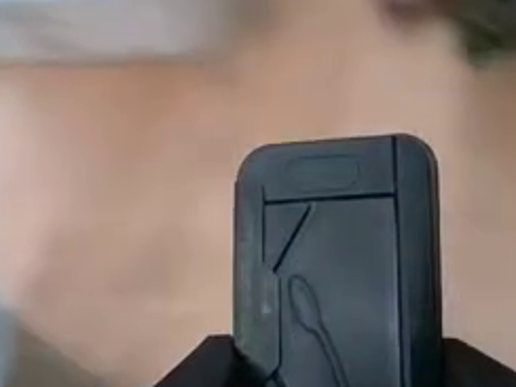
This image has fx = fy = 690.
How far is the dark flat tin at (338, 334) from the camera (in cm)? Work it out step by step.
Physical span: about 2.9 cm
Edges: (233, 336), (440, 333)
Apparent span = sqrt((440 - 233)^2 + (336 - 333)^2) = 207 px
Distance = focal length * physical span / apparent span = 690 * 2.9 / 207 = 9.7 cm
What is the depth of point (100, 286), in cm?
31.6
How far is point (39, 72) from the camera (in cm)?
39.2
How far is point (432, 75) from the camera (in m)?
0.303
